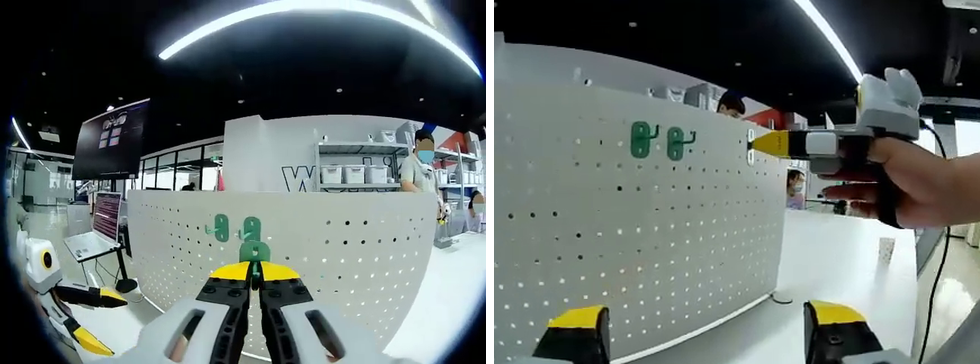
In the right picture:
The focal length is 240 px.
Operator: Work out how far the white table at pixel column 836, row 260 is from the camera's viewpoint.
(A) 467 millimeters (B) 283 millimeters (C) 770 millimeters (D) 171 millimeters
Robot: C
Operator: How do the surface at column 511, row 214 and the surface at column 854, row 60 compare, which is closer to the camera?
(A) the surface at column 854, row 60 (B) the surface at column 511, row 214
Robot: B
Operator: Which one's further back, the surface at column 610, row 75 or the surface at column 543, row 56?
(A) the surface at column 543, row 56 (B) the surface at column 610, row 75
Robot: B
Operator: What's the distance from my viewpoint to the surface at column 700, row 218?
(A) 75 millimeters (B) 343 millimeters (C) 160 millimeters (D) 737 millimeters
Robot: B
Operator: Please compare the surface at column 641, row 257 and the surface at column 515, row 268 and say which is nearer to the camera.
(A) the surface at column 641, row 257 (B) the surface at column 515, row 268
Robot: B
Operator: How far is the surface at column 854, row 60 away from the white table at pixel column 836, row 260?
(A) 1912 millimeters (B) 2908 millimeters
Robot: B
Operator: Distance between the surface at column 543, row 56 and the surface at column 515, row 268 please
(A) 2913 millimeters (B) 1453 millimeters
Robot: A
